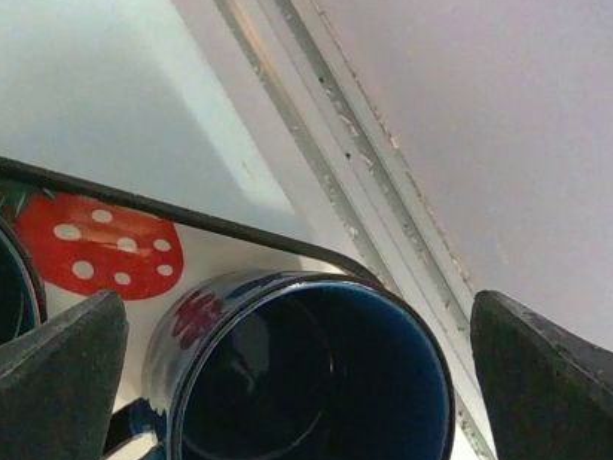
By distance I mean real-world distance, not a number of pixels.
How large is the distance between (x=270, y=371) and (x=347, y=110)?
13.2 centimetres

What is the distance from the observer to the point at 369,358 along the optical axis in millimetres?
241

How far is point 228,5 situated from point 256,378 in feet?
0.53

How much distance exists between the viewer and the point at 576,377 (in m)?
0.09

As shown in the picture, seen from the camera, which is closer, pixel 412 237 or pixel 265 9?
pixel 265 9

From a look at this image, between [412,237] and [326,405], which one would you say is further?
[412,237]

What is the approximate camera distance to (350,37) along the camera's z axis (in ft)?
1.02

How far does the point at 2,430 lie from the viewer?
0.291ft

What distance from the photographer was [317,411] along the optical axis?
0.880 ft

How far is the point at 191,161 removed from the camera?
26.2 centimetres

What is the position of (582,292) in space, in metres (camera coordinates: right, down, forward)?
(0.122, 0.028, 0.283)

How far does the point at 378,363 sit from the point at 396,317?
4.0cm

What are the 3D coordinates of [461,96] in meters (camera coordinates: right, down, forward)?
(0.066, -0.057, 0.272)

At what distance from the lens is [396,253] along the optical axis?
328mm

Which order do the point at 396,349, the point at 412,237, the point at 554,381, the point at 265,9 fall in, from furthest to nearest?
1. the point at 412,237
2. the point at 265,9
3. the point at 396,349
4. the point at 554,381

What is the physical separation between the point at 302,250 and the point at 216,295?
48 millimetres

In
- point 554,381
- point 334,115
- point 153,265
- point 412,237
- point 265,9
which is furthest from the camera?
point 412,237

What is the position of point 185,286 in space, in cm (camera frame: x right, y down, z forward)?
(-4.9, 2.3, 25.8)

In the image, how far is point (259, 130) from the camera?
0.929 feet

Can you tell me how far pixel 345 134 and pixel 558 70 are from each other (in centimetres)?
11.5

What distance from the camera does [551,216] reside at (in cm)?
27.2

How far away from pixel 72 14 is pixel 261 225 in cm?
11.2

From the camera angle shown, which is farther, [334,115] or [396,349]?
[334,115]
